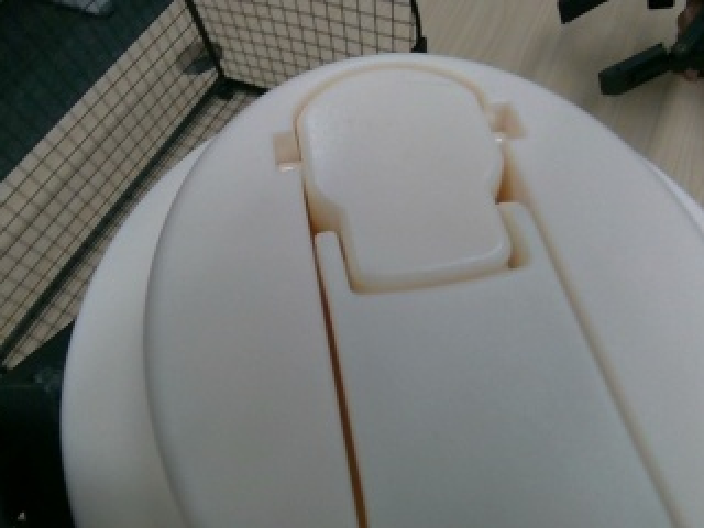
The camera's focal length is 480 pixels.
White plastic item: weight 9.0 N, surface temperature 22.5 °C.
Input: Can you tell how far the spot at (x=238, y=183) is from the camera?
Output: About 7.3 centimeters
Input: How much distance separates the camera from the spot at (x=320, y=337)?
Output: About 6.0 centimeters
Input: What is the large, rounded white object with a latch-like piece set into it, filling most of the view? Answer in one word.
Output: Lid
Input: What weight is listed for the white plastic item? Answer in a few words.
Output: 9.0 N
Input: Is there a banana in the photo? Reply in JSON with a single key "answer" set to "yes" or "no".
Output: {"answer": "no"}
Input: What depth does the camera see the lid near (x=436, y=320) at?
Output: About 6.0 centimeters
Input: distance from camera to the spot at (x=295, y=282)?
Output: About 6.4 centimeters
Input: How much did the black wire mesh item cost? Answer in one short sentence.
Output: I can't tell its price from the photo.
